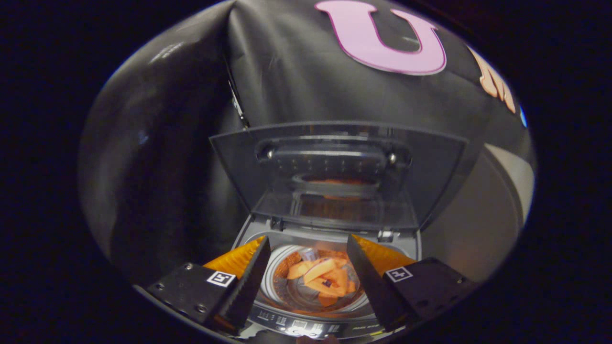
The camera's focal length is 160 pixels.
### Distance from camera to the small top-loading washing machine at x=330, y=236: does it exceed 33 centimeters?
nope

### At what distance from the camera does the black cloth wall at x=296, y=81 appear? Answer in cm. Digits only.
30.6

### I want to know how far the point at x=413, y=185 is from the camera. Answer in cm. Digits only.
15.8

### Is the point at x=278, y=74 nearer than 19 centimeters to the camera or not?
nope

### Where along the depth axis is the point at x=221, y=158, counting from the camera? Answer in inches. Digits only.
8.2

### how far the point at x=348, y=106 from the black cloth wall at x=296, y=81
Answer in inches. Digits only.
5.6

